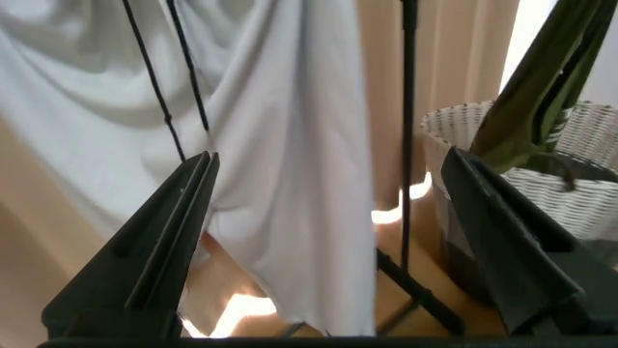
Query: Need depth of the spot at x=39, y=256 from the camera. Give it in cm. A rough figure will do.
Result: Around 53 cm.
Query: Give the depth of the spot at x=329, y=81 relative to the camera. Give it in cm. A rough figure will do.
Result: Around 27 cm.
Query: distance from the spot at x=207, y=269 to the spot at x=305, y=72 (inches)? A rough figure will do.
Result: Around 25 in.
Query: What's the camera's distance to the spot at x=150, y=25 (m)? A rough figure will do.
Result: Around 0.28 m.
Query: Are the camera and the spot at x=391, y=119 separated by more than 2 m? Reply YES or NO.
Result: NO.
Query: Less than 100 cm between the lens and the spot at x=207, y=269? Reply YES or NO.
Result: YES.
